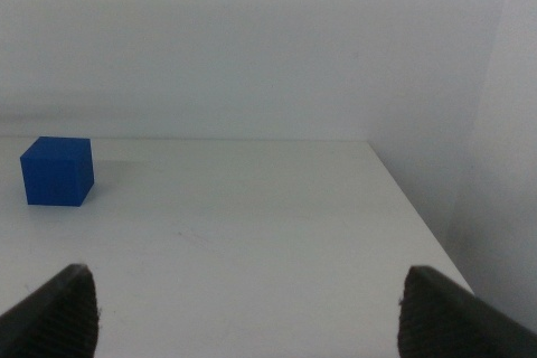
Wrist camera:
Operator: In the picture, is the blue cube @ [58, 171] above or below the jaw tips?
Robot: above
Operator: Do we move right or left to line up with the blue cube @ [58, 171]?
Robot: left
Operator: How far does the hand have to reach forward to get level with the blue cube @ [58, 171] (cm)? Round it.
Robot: about 35 cm
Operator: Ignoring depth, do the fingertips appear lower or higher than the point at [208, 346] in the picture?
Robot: higher
